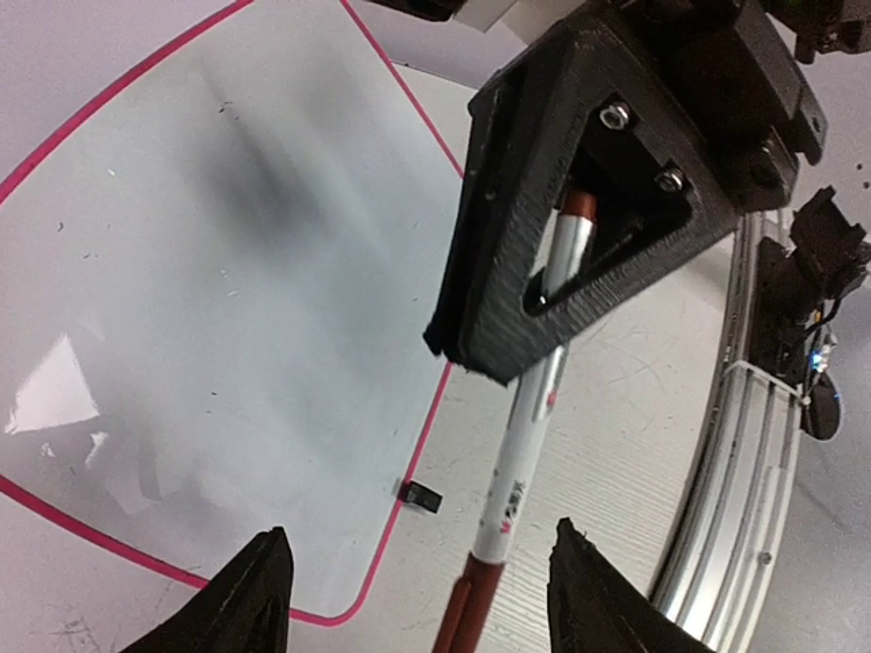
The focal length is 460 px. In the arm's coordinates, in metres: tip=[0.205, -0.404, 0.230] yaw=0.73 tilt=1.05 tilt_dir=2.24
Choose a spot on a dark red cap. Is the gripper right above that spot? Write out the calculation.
Dark red cap: pixel (463, 614)
Spot straight below the gripper: (392, 583)
Error right in the image ~ 0.012 m
Error up in the image ~ -0.015 m
Image right, in the arm's axes = (cos(yaw), sin(yaw)) = (cos(0.73), sin(0.73)) = (0.745, 0.667)
Image up, in the arm's axes = (-sin(yaw), cos(yaw)) = (-0.667, 0.745)
Move = error right * image right + error up * image up = 0.012 * (0.745, 0.667) + (-0.015) * (-0.667, 0.745) = (0.019, -0.003) m
Target = tip + move = (0.205, -0.404) + (0.019, -0.003) = (0.224, -0.407) m
Length of the move = sqrt(0.019**2 + (-0.003)**2) = 0.019 m
Lined up (within 0.02 m)? 0.019 < 0.02, so yes
